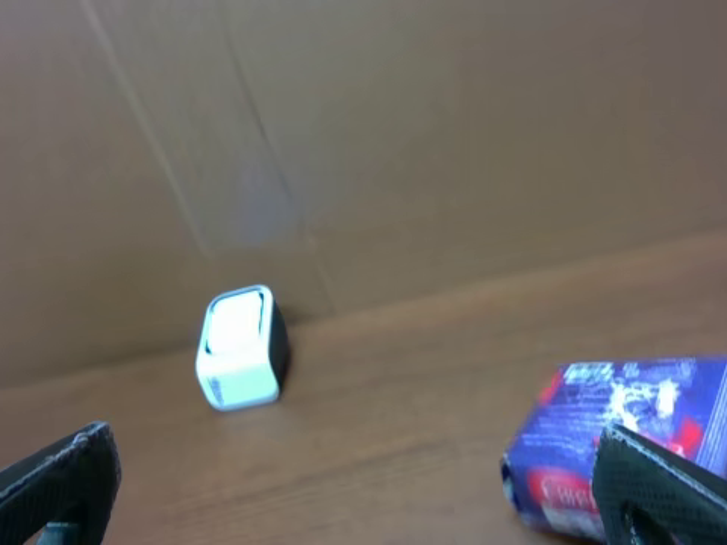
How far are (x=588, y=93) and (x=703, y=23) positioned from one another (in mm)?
120

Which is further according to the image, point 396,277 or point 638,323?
point 396,277

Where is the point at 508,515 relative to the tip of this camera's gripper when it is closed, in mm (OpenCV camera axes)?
(106, 140, 258)

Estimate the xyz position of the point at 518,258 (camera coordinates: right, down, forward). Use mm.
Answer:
(200, -19, 638)

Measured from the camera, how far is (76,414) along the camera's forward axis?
67.3cm

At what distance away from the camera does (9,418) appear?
2.374ft

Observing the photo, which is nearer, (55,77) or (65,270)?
(55,77)

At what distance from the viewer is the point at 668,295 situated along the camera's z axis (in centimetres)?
50.8

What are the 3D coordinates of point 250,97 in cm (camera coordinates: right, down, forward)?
(-13.3, -20.6, 57.4)

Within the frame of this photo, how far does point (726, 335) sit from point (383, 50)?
1.426ft

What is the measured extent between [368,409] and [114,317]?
46.2cm

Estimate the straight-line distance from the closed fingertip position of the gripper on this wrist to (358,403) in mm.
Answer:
429

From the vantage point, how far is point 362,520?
38.7 cm

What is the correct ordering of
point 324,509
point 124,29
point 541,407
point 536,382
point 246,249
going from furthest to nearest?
point 246,249, point 124,29, point 536,382, point 324,509, point 541,407

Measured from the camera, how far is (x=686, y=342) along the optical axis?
1.460 feet

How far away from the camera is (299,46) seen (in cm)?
54.2

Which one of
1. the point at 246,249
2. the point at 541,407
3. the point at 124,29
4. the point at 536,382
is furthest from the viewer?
the point at 246,249

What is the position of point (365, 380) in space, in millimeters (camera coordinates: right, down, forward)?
(2, 119, 542)

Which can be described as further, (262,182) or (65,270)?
(65,270)

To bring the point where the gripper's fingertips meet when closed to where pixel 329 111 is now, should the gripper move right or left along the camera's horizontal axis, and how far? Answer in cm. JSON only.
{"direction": "left", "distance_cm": 3.8}

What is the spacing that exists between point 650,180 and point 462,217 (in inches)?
8.60

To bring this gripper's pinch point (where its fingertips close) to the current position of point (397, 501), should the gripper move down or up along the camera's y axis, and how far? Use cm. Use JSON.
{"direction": "down", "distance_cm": 14.8}

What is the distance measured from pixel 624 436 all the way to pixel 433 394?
41.4 cm

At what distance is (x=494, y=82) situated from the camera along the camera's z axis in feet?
1.78

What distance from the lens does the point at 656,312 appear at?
19.33 inches

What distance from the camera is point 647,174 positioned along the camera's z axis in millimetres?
575

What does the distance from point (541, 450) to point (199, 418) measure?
406 millimetres
